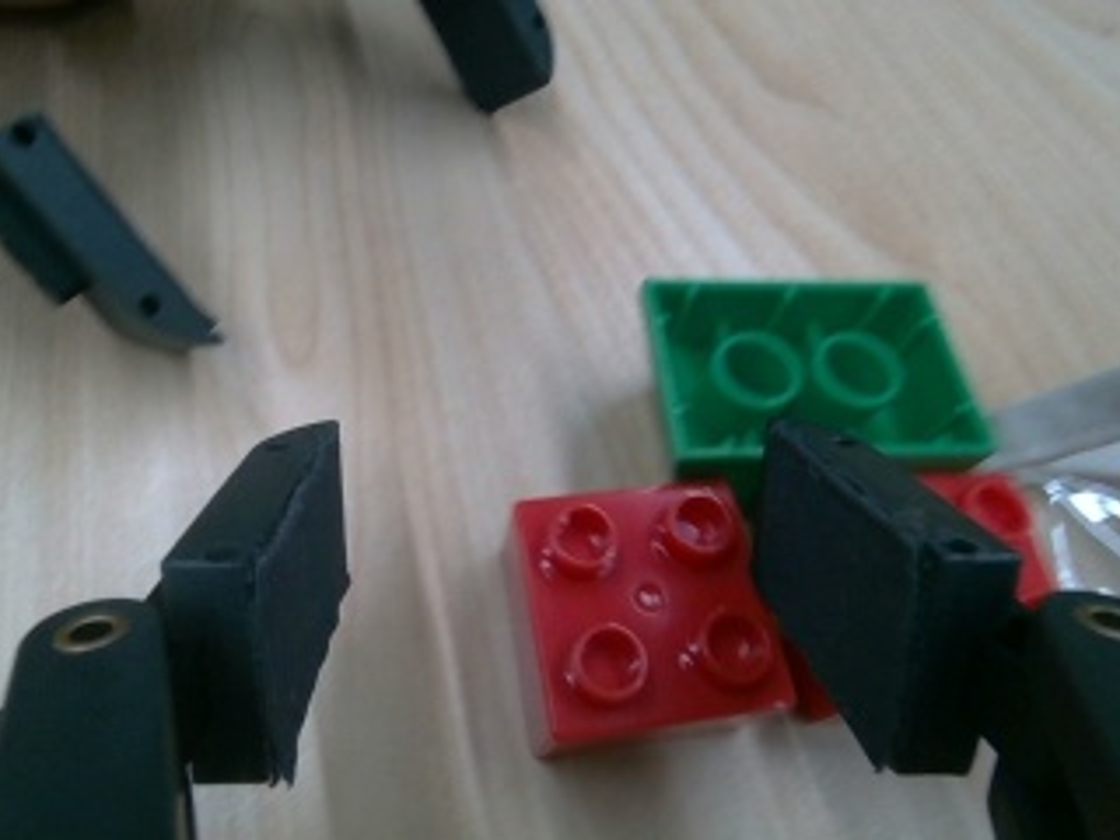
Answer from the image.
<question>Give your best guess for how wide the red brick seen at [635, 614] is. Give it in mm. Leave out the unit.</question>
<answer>29</answer>
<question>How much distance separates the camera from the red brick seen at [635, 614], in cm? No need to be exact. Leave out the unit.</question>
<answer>10</answer>
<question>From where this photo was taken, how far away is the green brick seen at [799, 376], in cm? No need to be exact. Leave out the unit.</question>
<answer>10</answer>
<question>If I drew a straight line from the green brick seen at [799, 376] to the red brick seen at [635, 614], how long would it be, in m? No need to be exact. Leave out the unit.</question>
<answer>0.04</answer>
